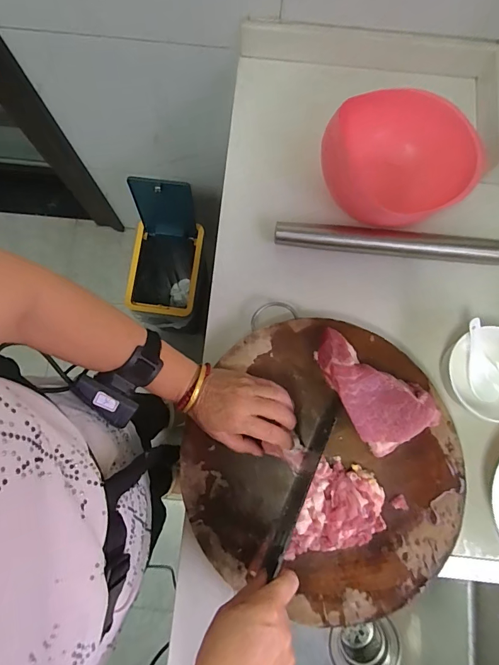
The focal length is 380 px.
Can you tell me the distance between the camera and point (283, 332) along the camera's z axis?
1.615 feet

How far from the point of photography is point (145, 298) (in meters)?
1.06

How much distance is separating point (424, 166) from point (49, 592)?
2.062 feet

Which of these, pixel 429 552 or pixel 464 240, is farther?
pixel 464 240

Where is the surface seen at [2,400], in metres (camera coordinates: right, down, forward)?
(-0.142, 0.038, 0.217)

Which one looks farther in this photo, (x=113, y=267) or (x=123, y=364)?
(x=113, y=267)

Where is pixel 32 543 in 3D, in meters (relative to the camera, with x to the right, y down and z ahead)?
(-0.121, 0.117, 0.215)

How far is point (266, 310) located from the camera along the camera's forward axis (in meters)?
0.52

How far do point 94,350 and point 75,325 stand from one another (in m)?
0.04

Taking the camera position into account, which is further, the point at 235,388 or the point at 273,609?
the point at 235,388

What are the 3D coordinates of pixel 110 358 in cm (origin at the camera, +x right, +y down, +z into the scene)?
(-14.0, 2.5, 38.2)

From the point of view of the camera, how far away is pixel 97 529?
0.905ft

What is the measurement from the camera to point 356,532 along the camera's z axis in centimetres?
43.5

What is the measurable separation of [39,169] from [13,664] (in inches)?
60.07

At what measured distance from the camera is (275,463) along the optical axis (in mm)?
466

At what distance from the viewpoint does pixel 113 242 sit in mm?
1314

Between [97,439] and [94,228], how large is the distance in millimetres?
1193

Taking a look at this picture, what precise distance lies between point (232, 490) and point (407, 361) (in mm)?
271

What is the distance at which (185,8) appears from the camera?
23.19 inches

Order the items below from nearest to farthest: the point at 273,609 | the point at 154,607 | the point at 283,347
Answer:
the point at 273,609 → the point at 283,347 → the point at 154,607

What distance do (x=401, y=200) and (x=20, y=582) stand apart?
0.62m

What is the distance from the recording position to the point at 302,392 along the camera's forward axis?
0.49 meters

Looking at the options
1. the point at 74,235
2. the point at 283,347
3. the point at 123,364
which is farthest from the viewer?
the point at 74,235
